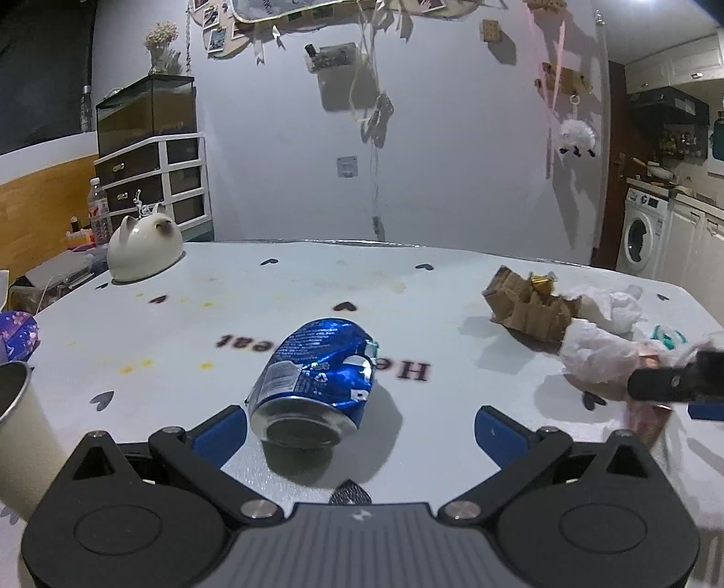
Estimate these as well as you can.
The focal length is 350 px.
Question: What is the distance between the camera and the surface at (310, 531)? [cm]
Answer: Roughly 5.0 centimeters

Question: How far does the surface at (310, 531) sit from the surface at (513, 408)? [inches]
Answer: Roughly 9.3 inches

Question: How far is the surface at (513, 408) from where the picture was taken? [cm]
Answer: Roughly 24.3 centimeters

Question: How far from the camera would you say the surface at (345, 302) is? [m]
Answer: Roughly 0.425 meters

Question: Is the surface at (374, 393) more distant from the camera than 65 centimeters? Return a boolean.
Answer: False

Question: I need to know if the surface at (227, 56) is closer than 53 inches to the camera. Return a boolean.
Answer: True

